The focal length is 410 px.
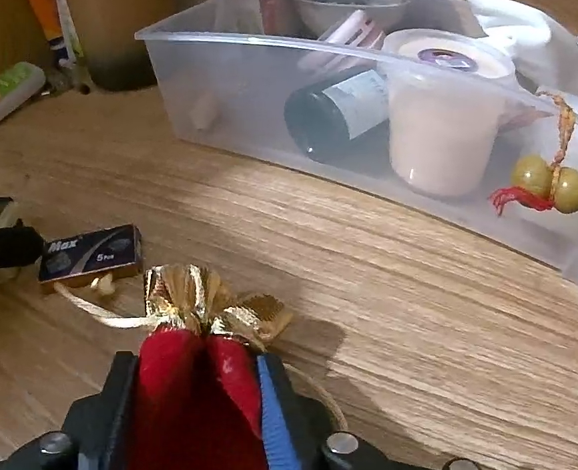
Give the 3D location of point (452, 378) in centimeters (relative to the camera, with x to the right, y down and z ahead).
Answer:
(6.2, 4.9, 13.6)

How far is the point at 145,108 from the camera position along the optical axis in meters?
0.288

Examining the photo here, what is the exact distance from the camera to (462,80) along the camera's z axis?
5.43 inches

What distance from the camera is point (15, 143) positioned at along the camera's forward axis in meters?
0.272

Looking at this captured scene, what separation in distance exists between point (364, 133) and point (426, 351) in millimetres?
96

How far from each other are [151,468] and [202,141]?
0.192 metres

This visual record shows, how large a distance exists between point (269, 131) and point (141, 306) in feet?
0.357

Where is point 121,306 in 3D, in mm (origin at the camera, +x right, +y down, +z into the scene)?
(-69, 29, 160)

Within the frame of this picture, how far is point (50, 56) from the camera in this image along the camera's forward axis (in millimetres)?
383

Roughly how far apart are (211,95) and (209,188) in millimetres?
50

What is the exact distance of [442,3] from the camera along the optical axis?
0.806 ft

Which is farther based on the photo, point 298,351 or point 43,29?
point 43,29

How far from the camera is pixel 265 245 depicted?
0.600ft

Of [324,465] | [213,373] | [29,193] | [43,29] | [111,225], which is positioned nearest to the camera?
[324,465]

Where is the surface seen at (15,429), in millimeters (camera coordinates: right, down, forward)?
(-98, 73, 116)

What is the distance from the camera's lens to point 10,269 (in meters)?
0.166

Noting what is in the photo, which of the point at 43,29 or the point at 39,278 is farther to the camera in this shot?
the point at 43,29

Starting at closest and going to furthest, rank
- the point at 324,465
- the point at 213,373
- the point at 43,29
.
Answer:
the point at 324,465 < the point at 213,373 < the point at 43,29

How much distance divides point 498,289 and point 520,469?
77 millimetres

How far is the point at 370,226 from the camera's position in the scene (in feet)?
0.625

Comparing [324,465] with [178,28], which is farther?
[178,28]

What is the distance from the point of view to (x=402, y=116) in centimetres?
16.4

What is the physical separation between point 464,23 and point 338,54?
16.2cm
